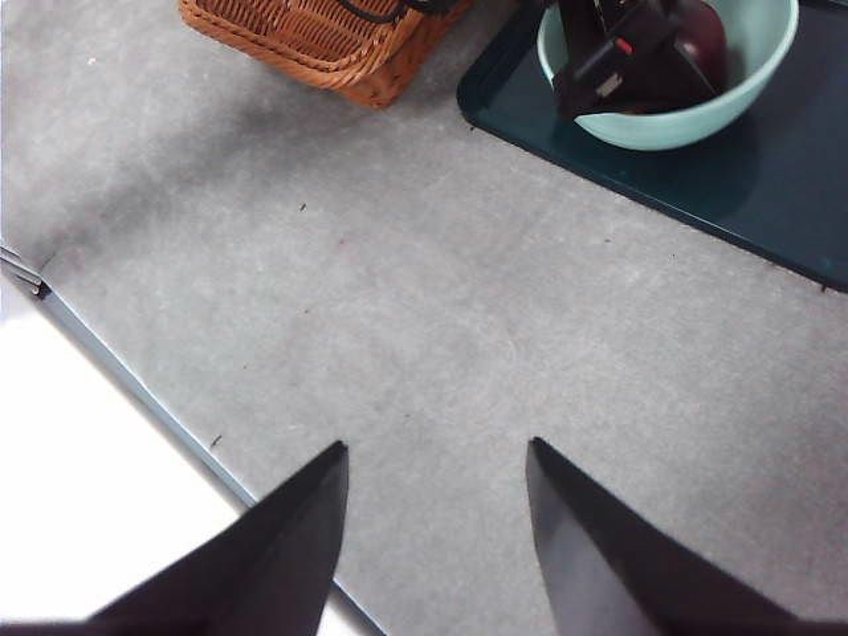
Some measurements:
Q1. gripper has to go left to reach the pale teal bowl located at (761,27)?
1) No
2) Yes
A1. 1

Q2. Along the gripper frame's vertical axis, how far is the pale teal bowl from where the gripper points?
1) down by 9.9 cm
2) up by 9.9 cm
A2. 2

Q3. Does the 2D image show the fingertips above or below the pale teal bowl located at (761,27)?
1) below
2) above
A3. 1

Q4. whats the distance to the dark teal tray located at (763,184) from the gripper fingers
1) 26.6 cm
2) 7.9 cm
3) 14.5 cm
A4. 1

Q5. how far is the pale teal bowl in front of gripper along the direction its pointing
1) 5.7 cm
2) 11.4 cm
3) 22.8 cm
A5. 3

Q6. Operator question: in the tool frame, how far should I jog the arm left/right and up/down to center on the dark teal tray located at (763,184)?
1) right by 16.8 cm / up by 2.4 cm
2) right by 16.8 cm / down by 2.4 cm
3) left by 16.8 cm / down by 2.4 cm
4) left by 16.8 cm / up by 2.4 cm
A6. 1

